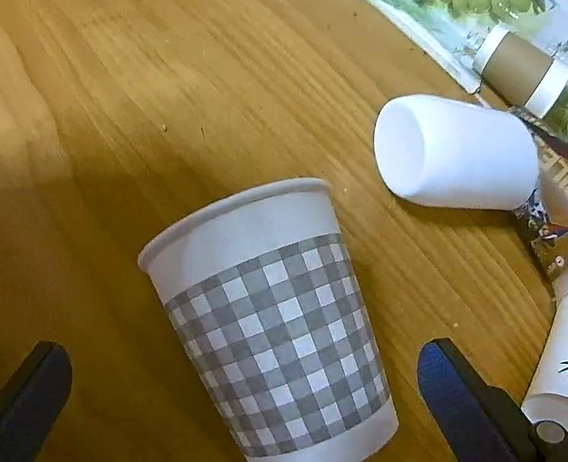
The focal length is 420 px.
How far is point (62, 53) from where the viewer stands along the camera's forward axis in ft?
0.670

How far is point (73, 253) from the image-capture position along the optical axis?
156mm

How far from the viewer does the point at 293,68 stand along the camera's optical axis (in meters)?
0.258

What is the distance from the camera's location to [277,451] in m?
0.108

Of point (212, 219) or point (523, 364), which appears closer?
point (212, 219)

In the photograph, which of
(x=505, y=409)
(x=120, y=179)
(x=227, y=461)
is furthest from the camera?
(x=120, y=179)

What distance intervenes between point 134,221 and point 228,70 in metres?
0.116

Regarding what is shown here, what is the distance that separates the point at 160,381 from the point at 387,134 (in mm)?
165

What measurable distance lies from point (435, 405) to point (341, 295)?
0.136 ft

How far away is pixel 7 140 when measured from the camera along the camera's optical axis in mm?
168

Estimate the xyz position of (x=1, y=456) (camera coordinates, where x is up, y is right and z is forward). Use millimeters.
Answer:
(-46, -55, 62)

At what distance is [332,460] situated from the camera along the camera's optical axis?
0.106 meters

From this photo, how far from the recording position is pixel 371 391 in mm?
115

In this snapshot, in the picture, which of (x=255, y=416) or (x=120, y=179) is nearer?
(x=255, y=416)

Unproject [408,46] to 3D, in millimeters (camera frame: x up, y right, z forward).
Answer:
(157, 109, 329)

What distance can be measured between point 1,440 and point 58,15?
0.255 metres

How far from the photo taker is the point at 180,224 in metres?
0.114

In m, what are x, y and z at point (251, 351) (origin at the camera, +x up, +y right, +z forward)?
(-0.032, -0.008, 0.110)

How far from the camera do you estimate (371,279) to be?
0.199m

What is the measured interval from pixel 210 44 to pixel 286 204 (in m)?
0.174

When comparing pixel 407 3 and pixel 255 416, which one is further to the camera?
pixel 407 3

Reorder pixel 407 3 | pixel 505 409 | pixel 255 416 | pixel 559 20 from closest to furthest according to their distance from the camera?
pixel 505 409 → pixel 255 416 → pixel 559 20 → pixel 407 3

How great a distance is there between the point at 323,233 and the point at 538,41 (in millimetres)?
366
